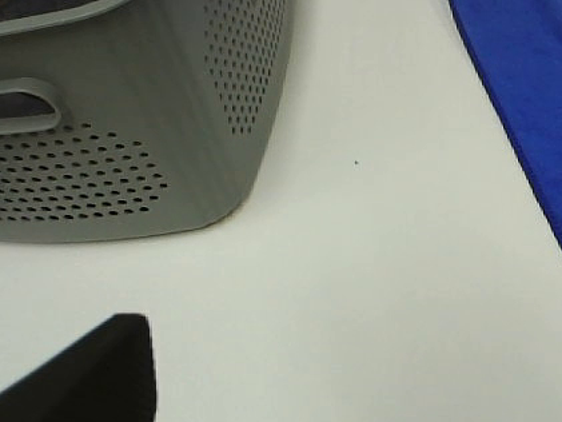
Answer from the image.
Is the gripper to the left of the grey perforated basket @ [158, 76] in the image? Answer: no
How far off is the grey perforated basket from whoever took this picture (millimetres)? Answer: 358 millimeters
